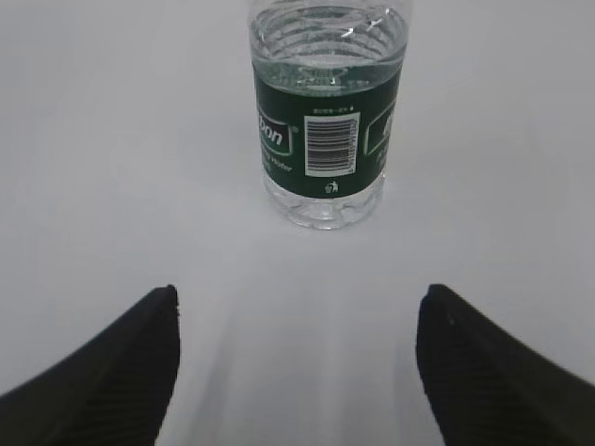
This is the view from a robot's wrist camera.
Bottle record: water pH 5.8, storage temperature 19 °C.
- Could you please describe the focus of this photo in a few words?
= Slightly soft, with blurry gripper fingers.
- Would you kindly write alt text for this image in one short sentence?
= A clear plastic bottle with a dark green label stands on a pale surface in front of two dark gripper fingers.
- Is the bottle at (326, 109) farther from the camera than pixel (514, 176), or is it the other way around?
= pixel (514, 176)
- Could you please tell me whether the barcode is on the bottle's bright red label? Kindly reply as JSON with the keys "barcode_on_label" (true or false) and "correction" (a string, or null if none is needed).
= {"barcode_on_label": true, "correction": "The label is dark green, not bright red."}
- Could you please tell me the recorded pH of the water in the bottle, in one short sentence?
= The recorded pH of the water is 5.8.
